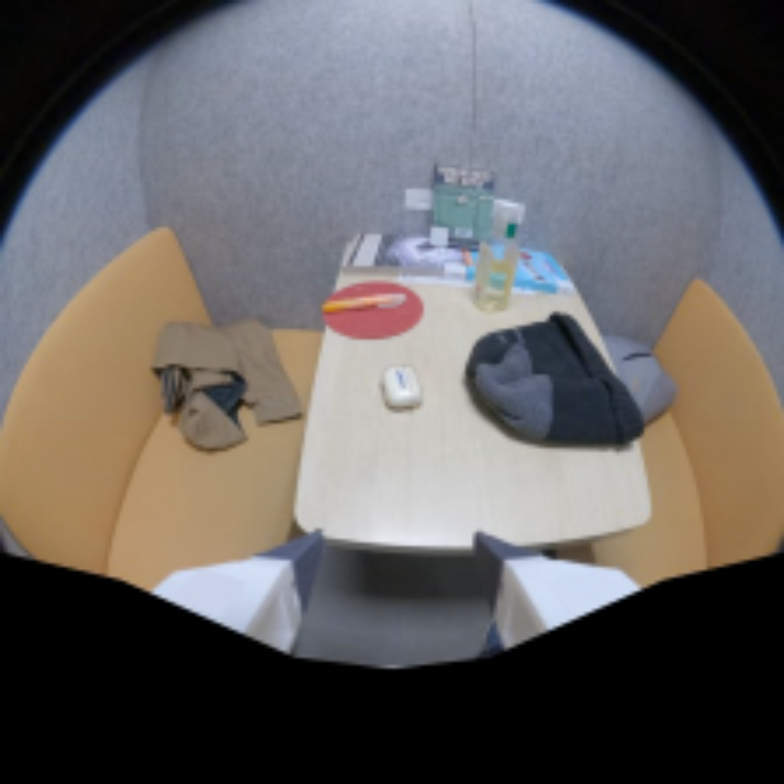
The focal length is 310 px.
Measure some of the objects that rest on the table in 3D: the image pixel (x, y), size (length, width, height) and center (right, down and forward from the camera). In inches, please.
1. white earbud case: [400, 386]; [2.0, 1.6, 1.0]; [0.5, -0.1, 15.0] in

